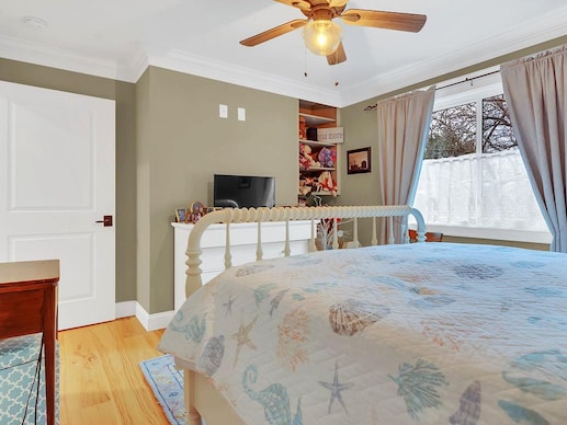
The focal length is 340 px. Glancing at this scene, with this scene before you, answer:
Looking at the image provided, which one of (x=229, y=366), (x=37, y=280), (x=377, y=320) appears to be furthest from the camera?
(x=37, y=280)

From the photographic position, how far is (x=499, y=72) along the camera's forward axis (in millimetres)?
2603

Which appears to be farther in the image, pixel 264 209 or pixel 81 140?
pixel 81 140

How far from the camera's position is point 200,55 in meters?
2.99

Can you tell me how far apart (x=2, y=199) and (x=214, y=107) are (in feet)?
5.99

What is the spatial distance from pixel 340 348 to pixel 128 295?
10.1 feet

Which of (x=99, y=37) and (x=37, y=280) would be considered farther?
(x=99, y=37)

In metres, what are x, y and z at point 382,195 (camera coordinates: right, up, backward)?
(1.05, 0.18, -3.55)

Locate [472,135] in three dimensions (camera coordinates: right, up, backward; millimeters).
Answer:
(1712, 702, -2971)

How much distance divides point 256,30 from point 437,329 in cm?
255

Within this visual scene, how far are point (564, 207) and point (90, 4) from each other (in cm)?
346

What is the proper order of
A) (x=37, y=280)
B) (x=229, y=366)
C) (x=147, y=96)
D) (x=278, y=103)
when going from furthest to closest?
(x=278, y=103) > (x=147, y=96) > (x=37, y=280) > (x=229, y=366)

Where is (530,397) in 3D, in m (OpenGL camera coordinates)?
(0.33, -0.25, -0.44)

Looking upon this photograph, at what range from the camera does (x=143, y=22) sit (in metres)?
2.46

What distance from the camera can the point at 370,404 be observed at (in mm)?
615

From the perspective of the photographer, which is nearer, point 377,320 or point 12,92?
point 377,320

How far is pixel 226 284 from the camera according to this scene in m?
1.17

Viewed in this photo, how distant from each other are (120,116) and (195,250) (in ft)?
8.10

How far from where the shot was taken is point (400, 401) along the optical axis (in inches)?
22.4

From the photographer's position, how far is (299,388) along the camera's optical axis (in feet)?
2.55

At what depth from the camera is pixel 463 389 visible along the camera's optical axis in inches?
19.7

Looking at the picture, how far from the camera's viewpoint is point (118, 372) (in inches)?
86.4

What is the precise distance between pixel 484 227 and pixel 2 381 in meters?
3.22
